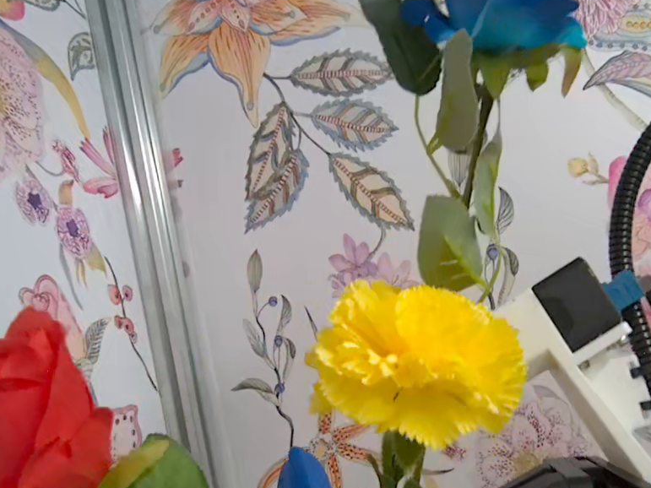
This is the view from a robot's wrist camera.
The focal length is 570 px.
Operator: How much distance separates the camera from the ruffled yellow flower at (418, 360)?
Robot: 18.2 cm
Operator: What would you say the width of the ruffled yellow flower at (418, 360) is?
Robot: 4.8 cm
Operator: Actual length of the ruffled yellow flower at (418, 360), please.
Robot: 7.1 cm
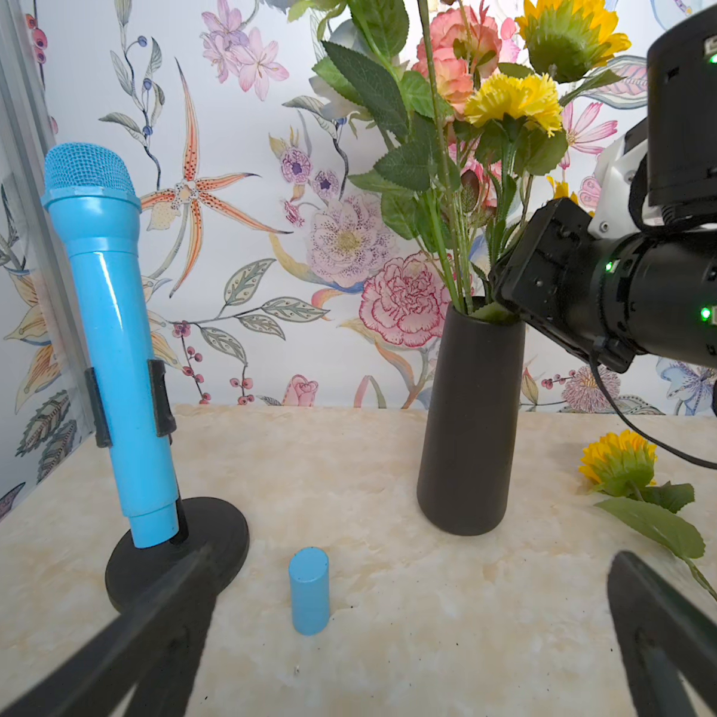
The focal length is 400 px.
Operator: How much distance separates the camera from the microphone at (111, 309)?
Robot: 24.3 cm
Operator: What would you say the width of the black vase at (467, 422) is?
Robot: 8.1 cm
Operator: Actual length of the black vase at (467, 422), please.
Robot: 21.6 cm
